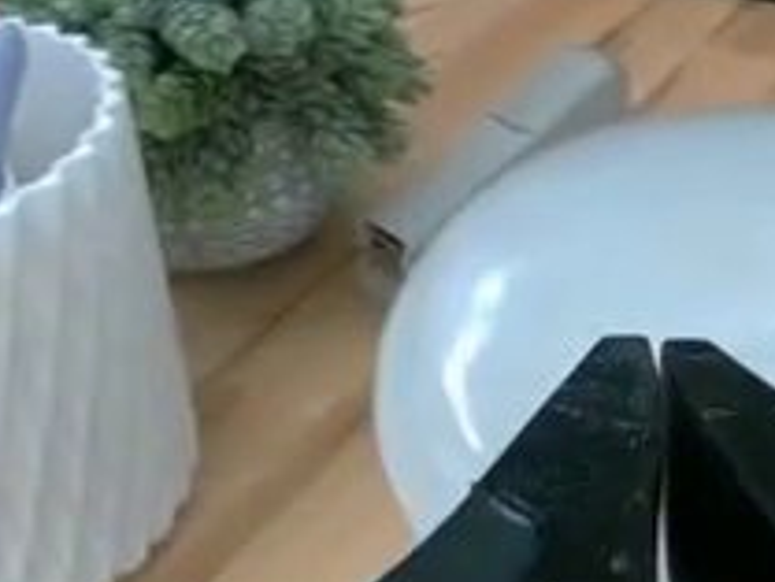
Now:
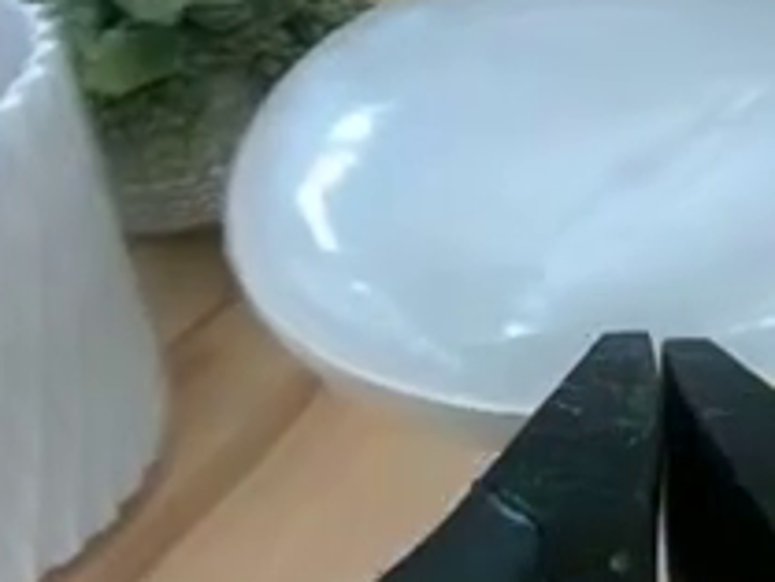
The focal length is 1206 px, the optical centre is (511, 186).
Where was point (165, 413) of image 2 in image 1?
[196, 452]
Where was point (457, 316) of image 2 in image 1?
hidden
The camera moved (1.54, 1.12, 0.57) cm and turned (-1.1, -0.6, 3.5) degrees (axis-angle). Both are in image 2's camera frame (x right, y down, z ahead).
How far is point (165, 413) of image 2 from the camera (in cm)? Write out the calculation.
In image 1: (196, 452)
Lens distortion: small
Corrected for the turn = (196, 452) rotated by (1.1, 0.6, -3.5) degrees = (227, 445)
Disparity in x = 227 − 165 = 62 px
Pixels from centre = 227 − 511 = -284 px
Depth = (focal length × move right − pixels from centre × move ahead) ÷ disparity = (1206 × 1.54 − (-284) × 0.57) ÷ 62 = (1857.24 − (-161.88)) ÷ 62 = 2019.12 ÷ 62 = 32.6 cm
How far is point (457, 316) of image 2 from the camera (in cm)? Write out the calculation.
In image 1: hidden, so can't triangulate
Depth by eye ≈ 14.0 cm
